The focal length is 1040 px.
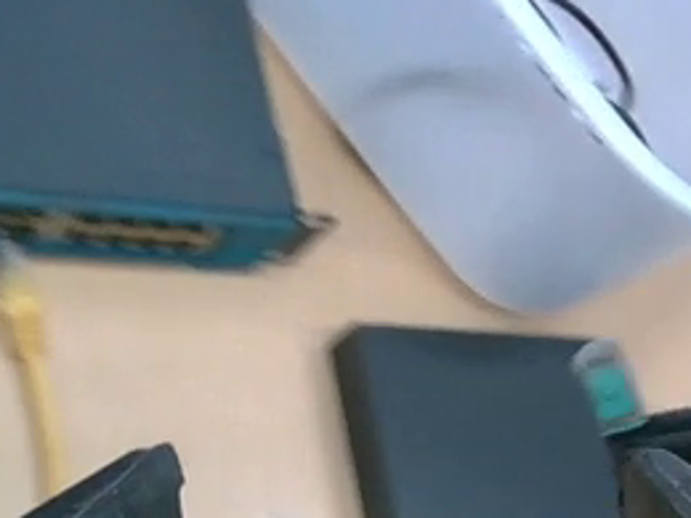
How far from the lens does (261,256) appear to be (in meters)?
0.45

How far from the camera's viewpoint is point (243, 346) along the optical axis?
1.451 ft

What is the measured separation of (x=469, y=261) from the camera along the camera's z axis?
508 mm

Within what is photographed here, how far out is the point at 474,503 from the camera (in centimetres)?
43.7

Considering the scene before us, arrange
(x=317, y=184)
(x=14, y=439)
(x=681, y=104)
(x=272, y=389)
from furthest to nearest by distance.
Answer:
(x=681, y=104) > (x=317, y=184) > (x=272, y=389) > (x=14, y=439)

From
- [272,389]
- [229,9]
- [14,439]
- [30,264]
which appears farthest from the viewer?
[229,9]

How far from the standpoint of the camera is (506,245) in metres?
0.49

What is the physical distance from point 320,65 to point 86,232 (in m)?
0.16

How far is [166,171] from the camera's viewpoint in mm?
410

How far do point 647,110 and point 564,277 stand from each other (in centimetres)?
21.5

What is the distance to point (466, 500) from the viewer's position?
1.429 ft

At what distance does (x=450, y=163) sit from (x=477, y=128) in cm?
2.8

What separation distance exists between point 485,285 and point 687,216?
0.13 m

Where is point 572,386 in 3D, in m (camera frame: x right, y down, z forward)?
(0.113, 0.063, 0.506)

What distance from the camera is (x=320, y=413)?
1.467 ft

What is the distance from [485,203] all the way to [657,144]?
22.3 cm

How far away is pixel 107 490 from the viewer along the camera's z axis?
12.6 cm

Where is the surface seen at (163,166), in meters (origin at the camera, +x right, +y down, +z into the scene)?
(-0.069, -0.035, 0.411)

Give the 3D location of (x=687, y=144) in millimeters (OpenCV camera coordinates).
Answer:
(212, -71, 637)

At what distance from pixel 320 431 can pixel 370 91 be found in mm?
161

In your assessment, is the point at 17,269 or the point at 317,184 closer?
the point at 17,269

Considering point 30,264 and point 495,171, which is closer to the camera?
point 30,264

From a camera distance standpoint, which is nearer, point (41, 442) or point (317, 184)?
point (41, 442)
